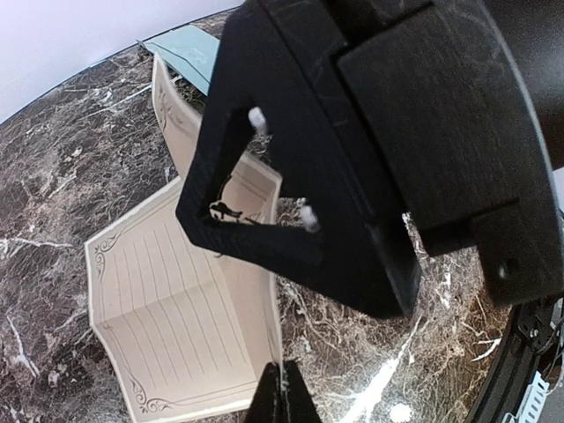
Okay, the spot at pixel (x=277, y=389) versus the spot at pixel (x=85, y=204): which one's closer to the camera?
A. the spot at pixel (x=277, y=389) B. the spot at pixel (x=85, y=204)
A. the spot at pixel (x=277, y=389)

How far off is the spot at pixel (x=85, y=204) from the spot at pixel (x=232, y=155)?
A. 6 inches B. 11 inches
B. 11 inches

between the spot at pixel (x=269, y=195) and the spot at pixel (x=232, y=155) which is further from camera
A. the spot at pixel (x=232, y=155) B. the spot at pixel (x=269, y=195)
B. the spot at pixel (x=269, y=195)

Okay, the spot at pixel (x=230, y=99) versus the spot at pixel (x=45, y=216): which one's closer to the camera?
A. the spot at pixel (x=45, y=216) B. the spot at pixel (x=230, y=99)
B. the spot at pixel (x=230, y=99)

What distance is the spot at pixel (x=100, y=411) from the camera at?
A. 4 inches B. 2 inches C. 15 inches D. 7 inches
D. 7 inches

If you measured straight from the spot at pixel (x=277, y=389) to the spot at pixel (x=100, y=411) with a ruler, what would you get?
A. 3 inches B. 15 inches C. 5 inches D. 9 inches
D. 9 inches

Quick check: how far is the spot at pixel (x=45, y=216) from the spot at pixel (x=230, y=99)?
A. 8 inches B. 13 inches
B. 13 inches

